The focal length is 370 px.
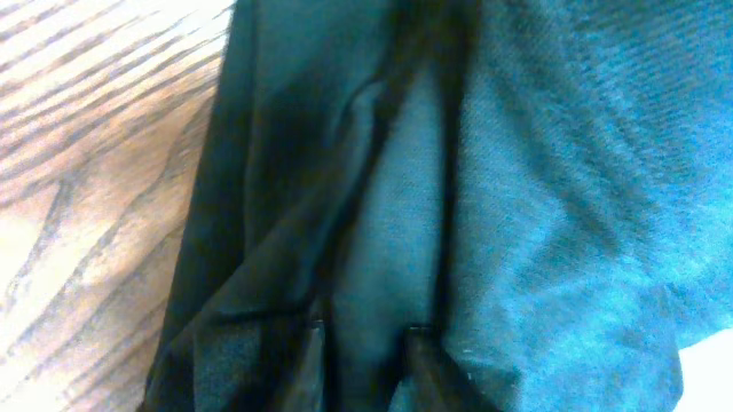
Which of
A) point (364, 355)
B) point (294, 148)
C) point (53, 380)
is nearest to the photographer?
point (364, 355)

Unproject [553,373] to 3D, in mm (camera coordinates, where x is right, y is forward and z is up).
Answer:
(59, 117, -53)

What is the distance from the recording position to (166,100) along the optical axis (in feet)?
0.348

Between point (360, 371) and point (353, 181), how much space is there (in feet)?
0.152

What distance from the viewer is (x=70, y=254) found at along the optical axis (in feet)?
0.383

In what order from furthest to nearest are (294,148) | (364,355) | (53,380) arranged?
1. (53,380)
2. (294,148)
3. (364,355)

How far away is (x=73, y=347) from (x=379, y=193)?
123 millimetres

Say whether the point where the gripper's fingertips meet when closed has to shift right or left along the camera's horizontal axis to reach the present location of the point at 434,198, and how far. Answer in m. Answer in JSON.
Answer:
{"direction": "right", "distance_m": 0.018}

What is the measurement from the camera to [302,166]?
0.352ft

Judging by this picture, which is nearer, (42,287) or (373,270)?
(373,270)

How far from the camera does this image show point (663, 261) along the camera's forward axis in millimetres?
114

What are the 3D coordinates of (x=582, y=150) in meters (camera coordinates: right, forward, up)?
(0.058, 0.099, 0.015)

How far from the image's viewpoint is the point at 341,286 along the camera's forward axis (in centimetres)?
9.0

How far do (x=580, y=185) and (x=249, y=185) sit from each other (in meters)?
0.095

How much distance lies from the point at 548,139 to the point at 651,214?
4.1 centimetres

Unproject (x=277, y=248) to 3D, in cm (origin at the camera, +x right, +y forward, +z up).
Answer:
(-2.4, 9.9, -1.1)

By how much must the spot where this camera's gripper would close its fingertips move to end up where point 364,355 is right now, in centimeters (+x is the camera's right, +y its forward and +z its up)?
(0.0, -0.7, -0.2)

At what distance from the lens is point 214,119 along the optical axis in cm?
11.1

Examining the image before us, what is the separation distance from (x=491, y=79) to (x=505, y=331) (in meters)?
0.066

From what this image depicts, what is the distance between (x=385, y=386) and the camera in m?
0.089

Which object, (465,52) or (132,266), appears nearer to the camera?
(465,52)

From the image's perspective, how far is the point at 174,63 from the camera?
4.07 inches

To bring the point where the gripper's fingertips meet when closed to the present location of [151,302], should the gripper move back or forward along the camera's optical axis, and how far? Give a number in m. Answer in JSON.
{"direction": "forward", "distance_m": 0.032}

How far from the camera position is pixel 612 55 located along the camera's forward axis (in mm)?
93

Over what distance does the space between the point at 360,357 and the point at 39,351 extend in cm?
11.8

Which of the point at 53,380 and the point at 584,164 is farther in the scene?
the point at 53,380

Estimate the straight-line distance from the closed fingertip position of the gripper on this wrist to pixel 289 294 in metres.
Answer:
0.022
